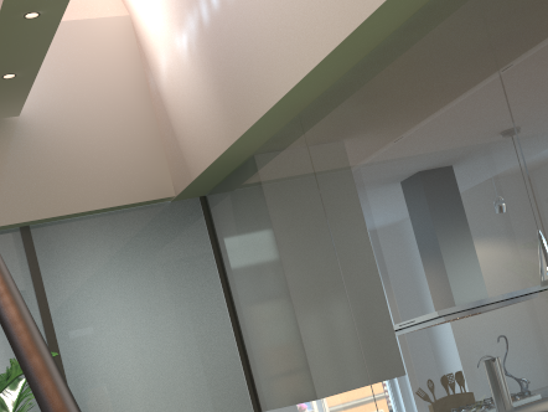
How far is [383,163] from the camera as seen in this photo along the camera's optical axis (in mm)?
3348

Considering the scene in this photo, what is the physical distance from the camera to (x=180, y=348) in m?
4.74

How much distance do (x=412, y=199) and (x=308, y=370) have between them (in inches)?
46.8

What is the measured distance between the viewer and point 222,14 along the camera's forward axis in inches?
155

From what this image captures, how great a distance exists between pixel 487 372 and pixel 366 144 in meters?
0.84

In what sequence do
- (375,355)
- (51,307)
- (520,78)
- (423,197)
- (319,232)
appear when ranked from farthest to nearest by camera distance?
1. (51,307)
2. (319,232)
3. (375,355)
4. (423,197)
5. (520,78)

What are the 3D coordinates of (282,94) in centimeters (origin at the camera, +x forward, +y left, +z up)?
(359, -3, 36)

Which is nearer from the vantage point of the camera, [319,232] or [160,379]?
[319,232]

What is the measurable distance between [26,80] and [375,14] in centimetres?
173

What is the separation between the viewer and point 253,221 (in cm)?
443

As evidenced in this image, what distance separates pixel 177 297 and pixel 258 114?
1.26m

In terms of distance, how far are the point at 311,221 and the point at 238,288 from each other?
913mm

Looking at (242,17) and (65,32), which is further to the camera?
(65,32)

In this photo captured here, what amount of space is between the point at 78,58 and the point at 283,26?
156cm

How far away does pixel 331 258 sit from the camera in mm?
3812

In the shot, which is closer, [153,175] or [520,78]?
[520,78]

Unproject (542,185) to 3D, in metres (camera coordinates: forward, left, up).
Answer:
(2.63, -0.65, 0.05)

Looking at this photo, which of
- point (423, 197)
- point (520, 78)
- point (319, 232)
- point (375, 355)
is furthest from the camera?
point (319, 232)

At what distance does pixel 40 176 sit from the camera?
4627 mm

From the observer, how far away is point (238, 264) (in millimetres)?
4675

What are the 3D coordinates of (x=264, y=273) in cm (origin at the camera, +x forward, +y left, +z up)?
(442, 4, -27)

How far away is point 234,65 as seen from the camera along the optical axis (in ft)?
12.8

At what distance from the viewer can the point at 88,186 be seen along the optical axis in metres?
4.68
